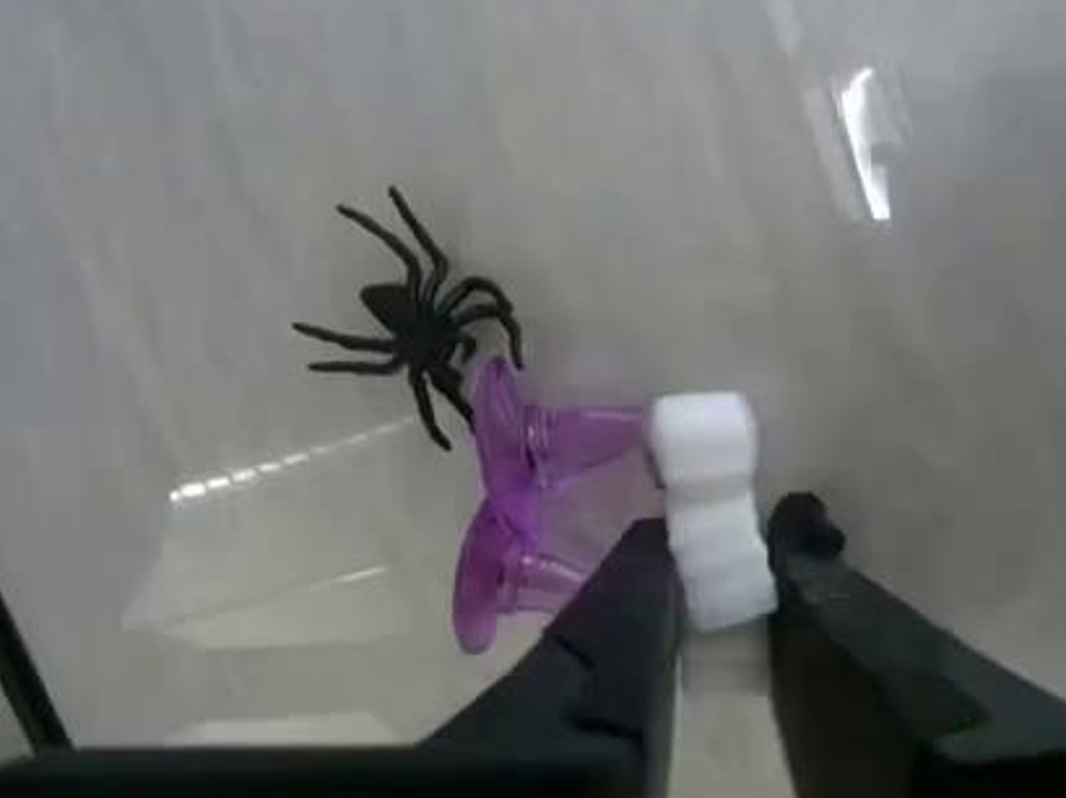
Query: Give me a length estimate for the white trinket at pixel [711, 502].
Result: 1.0 in
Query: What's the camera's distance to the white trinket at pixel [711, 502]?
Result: 3.5 in
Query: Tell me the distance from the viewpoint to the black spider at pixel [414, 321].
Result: 3.6 in
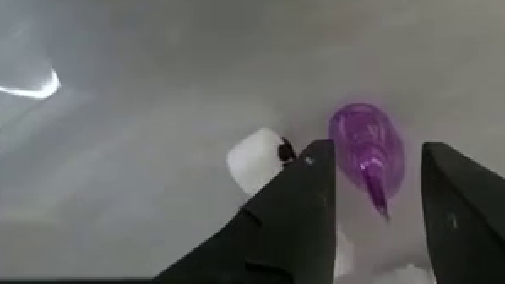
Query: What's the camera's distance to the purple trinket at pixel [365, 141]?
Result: 4.8 in
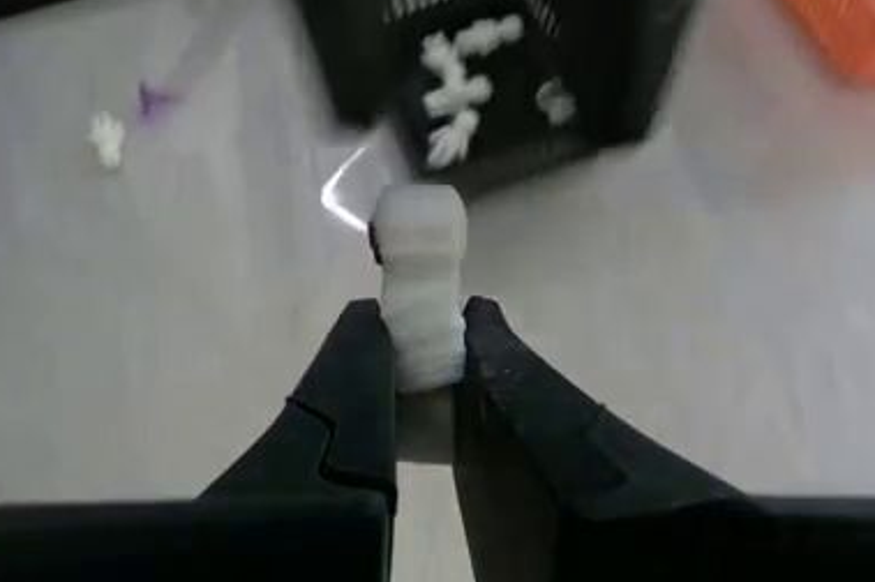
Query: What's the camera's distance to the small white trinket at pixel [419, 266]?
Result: 3.7 in
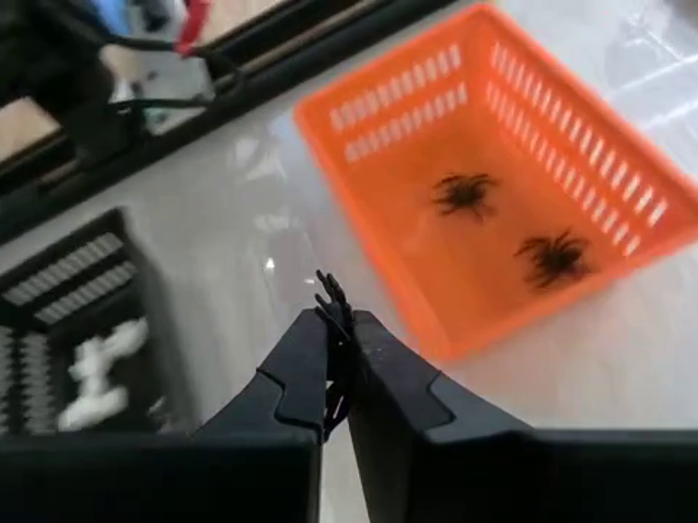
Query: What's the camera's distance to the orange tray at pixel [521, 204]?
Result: 9.3 in
